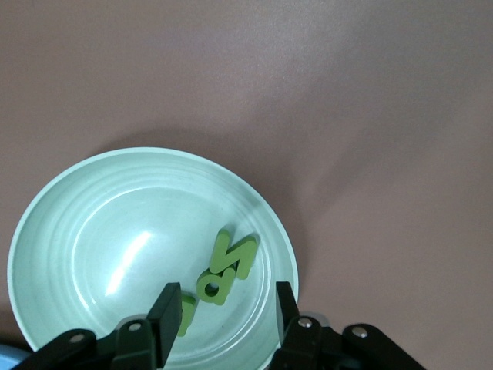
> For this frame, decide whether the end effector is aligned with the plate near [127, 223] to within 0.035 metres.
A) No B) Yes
A
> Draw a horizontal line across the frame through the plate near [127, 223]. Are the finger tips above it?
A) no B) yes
A
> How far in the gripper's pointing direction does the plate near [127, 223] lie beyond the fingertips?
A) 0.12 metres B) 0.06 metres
B
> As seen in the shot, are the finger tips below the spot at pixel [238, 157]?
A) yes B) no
A
